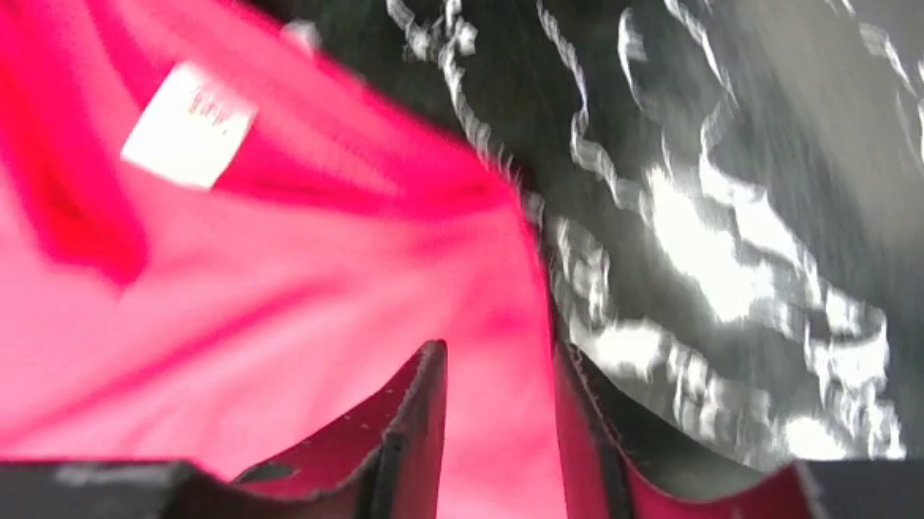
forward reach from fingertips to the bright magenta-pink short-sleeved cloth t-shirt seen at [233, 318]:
61 mm.
